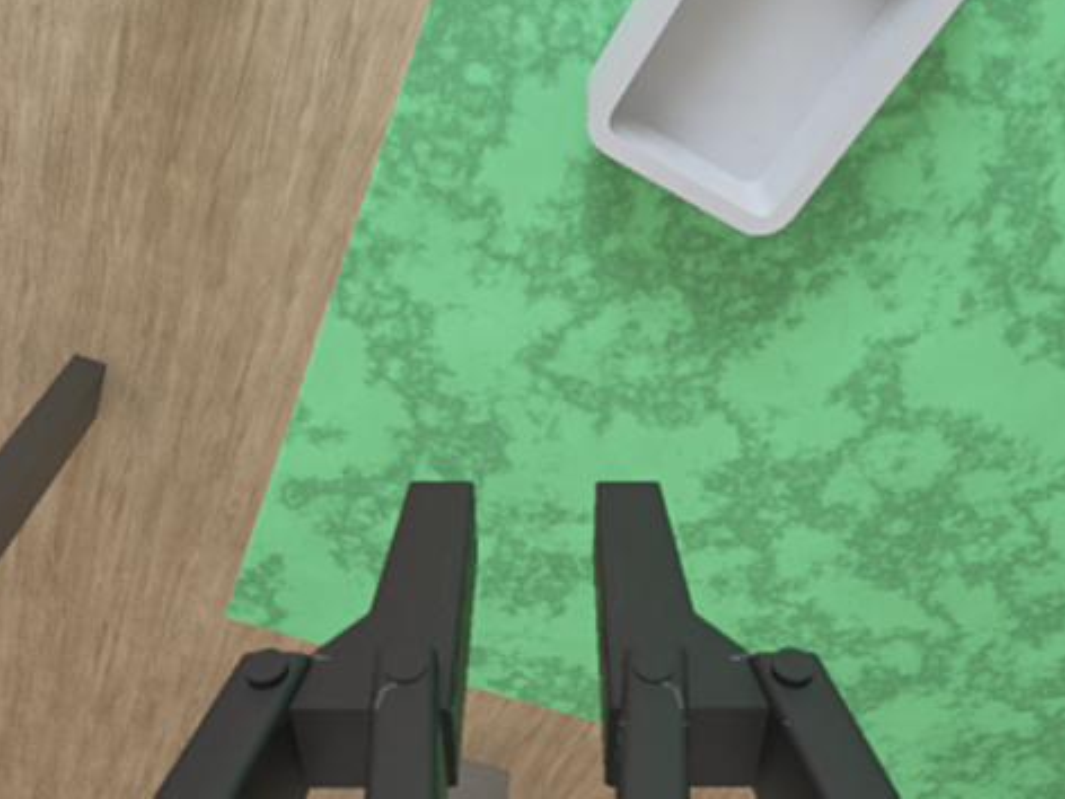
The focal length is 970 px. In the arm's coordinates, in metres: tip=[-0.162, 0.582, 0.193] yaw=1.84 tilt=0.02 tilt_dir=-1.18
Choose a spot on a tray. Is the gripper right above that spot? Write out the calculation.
Tray: pixel (754, 86)
Where the gripper would land: (560, 12)
Error right in the picture: about 0.079 m
Error up in the picture: about -0.027 m
Picture right, in the arm's axes = (cos(yaw), sin(yaw)) = (cos(1.84), sin(1.84)) = (-0.266, 0.964)
Picture up, in the arm's axes = (-sin(yaw), cos(yaw)) = (-0.964, -0.266)
Move = error right * picture right + error up * picture up = 0.079 * (-0.266, 0.964) + (-0.027) * (-0.964, -0.266) = (0.005, 0.083) m
Goal = tip + move = (-0.162, 0.582) + (0.005, 0.083) = (-0.157, 0.665) m
Length of the move = sqrt(0.005^2 + 0.083^2) = 0.083 m
Lined up (within 0.02 m)? 0.083 >= 0.02, so no
